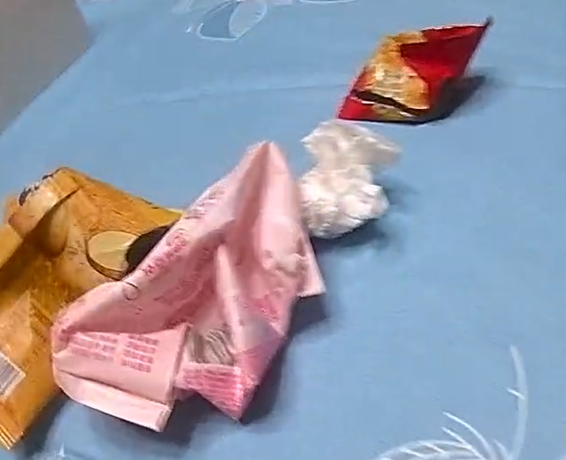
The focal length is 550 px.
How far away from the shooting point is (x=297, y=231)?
0.684 feet

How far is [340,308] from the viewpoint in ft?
0.726

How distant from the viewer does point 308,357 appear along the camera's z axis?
209 mm

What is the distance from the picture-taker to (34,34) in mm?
474

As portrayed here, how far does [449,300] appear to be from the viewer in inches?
8.24

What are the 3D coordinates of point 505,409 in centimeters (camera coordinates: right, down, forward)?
(7.8, 6.1, 17.2)

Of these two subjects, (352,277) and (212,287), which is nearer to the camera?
(212,287)

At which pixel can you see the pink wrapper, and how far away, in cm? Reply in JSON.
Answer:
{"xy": [204, 307], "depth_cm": 19.6}

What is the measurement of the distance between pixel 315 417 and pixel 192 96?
10.36 inches

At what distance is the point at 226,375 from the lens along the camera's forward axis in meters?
0.186

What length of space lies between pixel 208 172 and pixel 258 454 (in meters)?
0.172

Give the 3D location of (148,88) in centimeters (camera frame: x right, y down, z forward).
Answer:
(-10.6, -11.5, 41.4)

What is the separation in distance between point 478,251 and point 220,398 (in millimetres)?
123

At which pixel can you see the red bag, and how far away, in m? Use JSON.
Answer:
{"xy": [416, 72], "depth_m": 0.285}

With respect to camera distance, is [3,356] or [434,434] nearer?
[434,434]

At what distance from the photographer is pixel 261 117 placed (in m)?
0.337

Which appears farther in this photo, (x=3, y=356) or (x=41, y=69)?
(x=41, y=69)

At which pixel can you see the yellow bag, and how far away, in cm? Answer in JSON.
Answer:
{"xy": [36, 298], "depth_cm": 22.5}

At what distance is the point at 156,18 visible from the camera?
531 millimetres

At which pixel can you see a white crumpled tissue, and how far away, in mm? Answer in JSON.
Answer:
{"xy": [341, 183], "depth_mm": 235}

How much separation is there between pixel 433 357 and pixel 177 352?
9.4 centimetres
